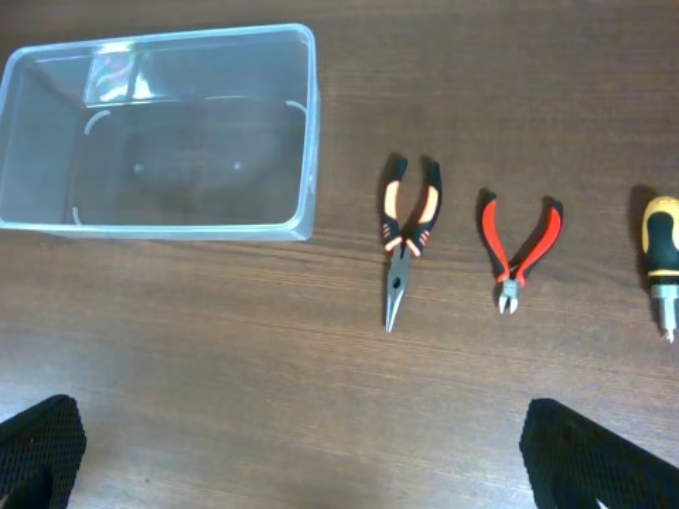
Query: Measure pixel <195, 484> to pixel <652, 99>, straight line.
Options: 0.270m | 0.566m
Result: 0.566m
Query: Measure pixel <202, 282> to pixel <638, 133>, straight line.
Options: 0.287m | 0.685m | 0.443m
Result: 0.443m
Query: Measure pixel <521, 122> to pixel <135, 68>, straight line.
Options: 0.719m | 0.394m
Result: 0.394m
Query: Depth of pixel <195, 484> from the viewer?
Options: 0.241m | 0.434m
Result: 0.434m
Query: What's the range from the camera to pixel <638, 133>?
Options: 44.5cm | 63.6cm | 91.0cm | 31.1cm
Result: 44.5cm
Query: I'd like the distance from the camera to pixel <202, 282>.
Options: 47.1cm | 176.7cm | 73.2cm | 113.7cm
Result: 47.1cm
